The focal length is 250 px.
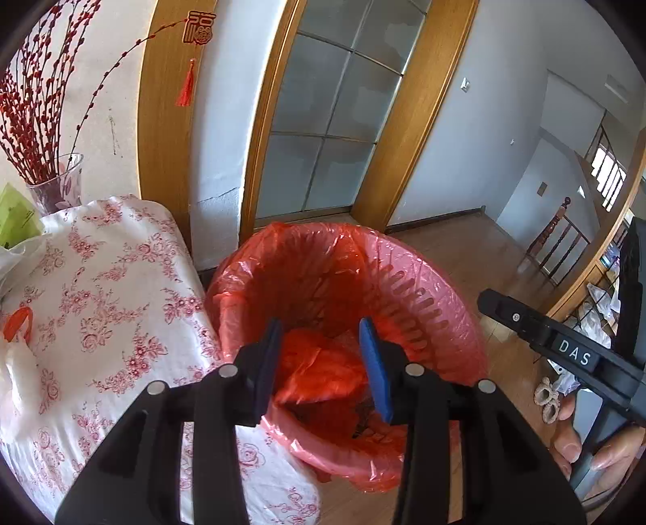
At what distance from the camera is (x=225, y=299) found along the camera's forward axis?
0.625 ft

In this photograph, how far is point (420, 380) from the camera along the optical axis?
72 mm

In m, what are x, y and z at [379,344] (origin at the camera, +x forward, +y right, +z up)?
(0.097, 0.024, -0.033)

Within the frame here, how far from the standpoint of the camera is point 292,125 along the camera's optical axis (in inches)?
42.09

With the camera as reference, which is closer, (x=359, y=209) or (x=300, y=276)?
(x=300, y=276)

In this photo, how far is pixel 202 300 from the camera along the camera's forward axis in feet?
0.660

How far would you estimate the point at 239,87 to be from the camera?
1.817ft

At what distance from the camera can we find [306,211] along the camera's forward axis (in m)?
1.548

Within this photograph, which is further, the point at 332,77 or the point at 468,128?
the point at 468,128

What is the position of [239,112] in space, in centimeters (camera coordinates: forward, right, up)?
(61.5, -24.5, 45.1)

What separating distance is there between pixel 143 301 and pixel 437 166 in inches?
71.91

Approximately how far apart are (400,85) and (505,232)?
3327 mm

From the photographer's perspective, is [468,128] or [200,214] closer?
[200,214]

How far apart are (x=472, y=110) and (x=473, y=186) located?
1.144m

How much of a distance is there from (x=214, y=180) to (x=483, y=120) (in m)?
2.033

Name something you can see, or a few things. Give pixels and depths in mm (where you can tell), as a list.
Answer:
- white bag (16,364)
- red plastic bag (428,307): 315 mm
- green packet (16,218)
- frosted glass door (335,117)
- floral cloth (113,291): 169 mm

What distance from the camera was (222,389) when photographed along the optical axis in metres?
0.067

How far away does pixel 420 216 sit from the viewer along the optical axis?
1.932m
